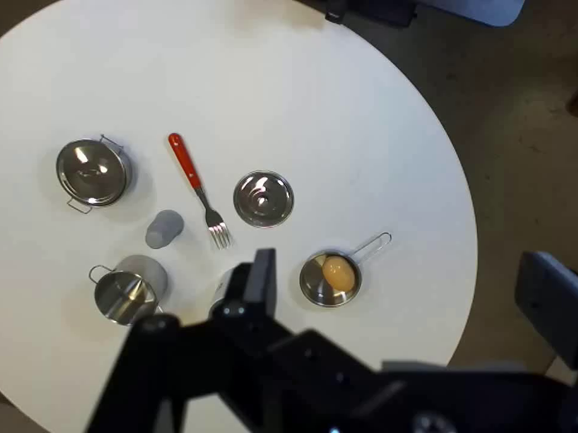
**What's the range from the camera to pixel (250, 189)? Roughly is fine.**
It's about 67 centimetres away.

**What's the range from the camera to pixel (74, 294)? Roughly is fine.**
It's about 76 centimetres away.

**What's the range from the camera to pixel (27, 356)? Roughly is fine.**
It's about 82 centimetres away.

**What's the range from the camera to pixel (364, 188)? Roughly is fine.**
It's about 66 centimetres away.

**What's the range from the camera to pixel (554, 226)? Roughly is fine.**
It's about 140 centimetres away.

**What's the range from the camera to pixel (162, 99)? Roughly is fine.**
It's about 64 centimetres away.

